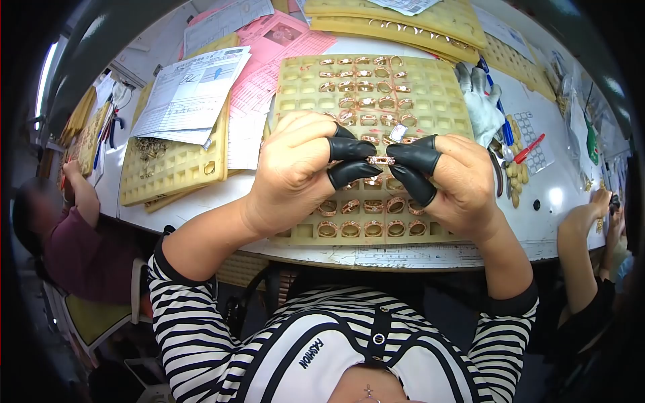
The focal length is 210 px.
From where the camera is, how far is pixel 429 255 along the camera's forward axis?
0.222 m

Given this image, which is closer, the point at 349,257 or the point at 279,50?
the point at 349,257

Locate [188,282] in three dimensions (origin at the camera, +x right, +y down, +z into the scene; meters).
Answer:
(-0.179, 0.104, 0.211)

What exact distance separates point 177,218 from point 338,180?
0.266 meters

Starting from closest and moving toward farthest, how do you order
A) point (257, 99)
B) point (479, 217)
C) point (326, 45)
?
1. point (479, 217)
2. point (257, 99)
3. point (326, 45)

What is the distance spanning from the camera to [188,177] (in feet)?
0.697

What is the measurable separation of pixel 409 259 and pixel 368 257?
0.051 metres

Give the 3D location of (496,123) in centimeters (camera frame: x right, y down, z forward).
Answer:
(23.5, -10.9, 19.6)

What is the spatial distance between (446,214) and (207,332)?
26.7cm

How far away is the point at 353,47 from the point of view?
0.258 m

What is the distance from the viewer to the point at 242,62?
21.5 centimetres

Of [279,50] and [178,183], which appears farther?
[279,50]

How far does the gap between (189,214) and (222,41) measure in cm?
27.9

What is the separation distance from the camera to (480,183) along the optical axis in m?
0.112

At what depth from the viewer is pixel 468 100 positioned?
21.6 cm

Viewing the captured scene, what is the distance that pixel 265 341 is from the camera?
0.169 m

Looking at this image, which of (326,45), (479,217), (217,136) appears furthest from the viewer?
(326,45)

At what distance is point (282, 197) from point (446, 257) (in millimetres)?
208

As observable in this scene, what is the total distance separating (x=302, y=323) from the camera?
0.658ft

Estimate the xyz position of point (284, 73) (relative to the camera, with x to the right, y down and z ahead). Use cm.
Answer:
(-5.8, -17.9, 24.2)

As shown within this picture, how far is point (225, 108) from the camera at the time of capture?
0.220 m

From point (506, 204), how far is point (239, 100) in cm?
40.2

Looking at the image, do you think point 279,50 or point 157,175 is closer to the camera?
point 157,175
